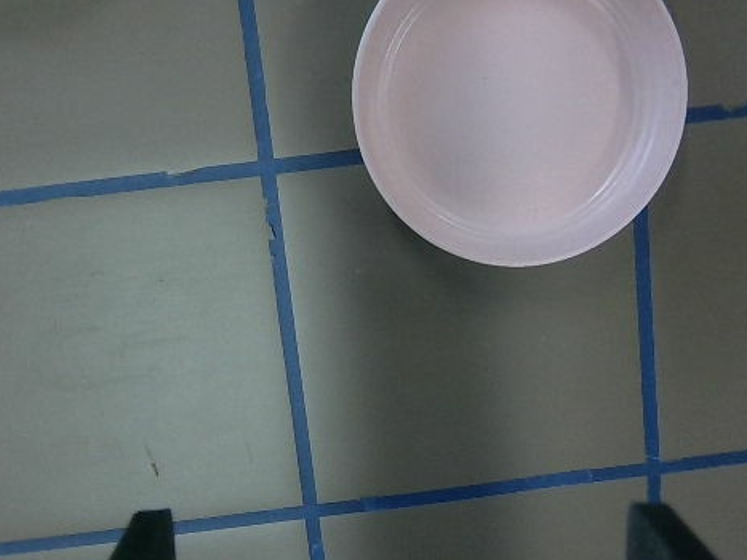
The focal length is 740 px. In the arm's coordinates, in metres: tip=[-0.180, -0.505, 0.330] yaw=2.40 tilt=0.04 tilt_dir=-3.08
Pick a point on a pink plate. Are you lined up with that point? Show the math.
Pink plate: at (520, 79)
Spot straight below the gripper: (348, 300)
Error right in the image: about 0.110 m
Error up in the image: about 0.140 m
Image right, in the arm's axes = (cos(yaw), sin(yaw)) = (cos(2.40), sin(2.40)) = (-0.737, 0.675)
Image up, in the arm's axes = (-sin(yaw), cos(yaw)) = (-0.675, -0.737)
Move = error right * image right + error up * image up = 0.110 * (-0.737, 0.675) + 0.140 * (-0.675, -0.737) = (-0.176, -0.029) m
Goal = tip + move = (-0.180, -0.505) + (-0.176, -0.029) = (-0.356, -0.534) m
Length of the move = sqrt((-0.176)^2 + (-0.029)^2) = 0.178 m
Lined up (within 0.02 m)? 0.178 >= 0.02, so no
